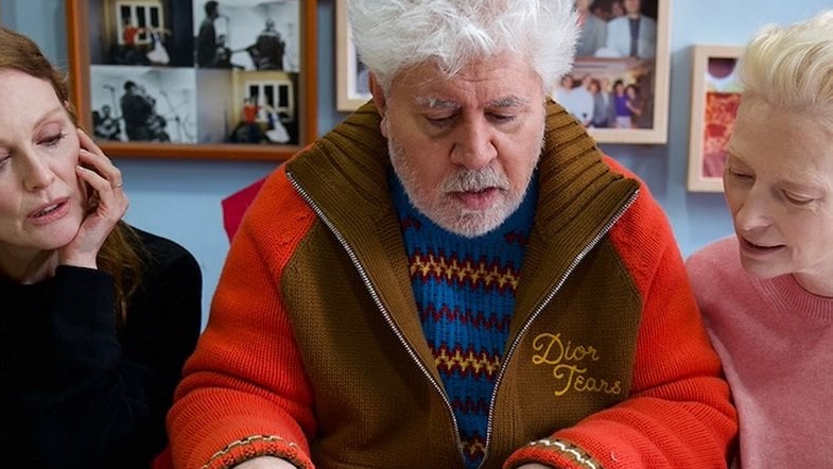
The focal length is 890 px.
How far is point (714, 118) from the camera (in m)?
1.883
